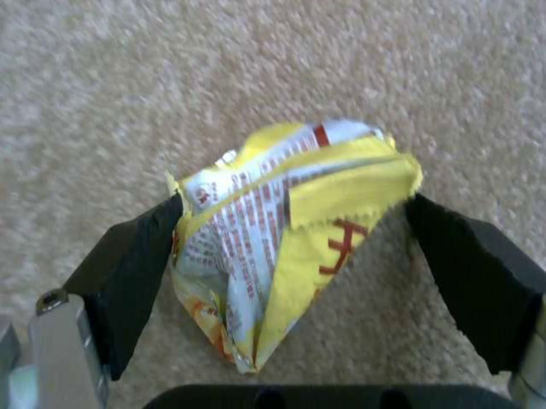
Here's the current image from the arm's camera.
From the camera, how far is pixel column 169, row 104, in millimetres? Pixel column 169, row 104 sits about 146 millimetres away.
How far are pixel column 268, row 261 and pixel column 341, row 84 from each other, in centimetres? 7 centimetres
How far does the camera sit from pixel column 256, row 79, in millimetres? That's 142 millimetres.
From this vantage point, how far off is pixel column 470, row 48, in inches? Looks like 5 inches.
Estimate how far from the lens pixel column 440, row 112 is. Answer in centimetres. It's 13 centimetres away.
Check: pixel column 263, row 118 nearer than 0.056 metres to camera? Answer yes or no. No.
